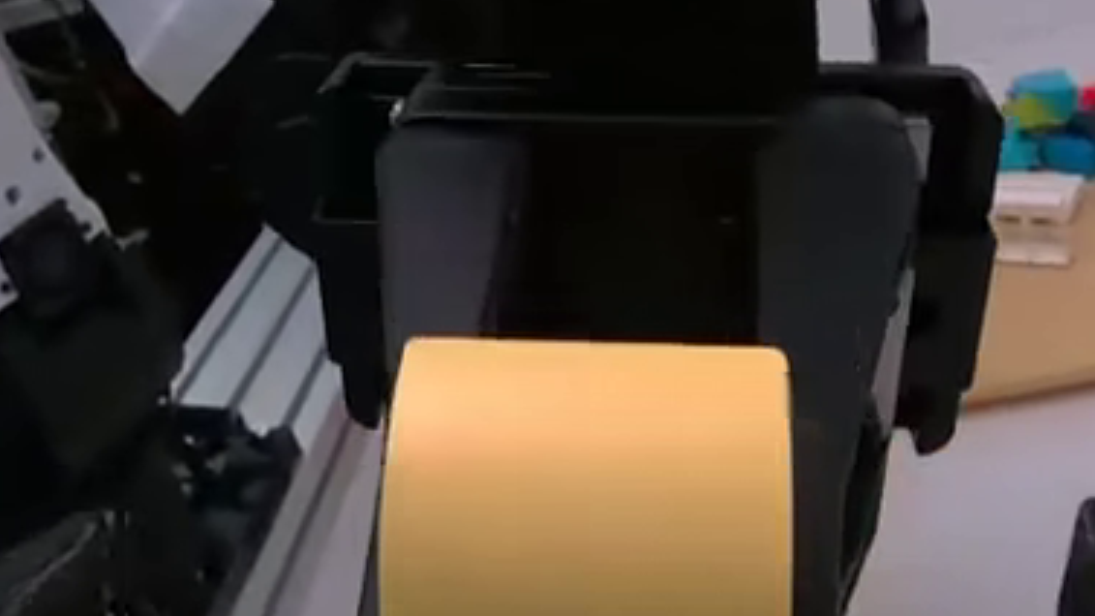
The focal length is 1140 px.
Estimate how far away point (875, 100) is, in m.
0.158
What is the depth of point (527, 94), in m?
0.160
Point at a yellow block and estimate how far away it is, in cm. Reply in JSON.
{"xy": [585, 509], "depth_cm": 8.7}
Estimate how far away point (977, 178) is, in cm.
16.7
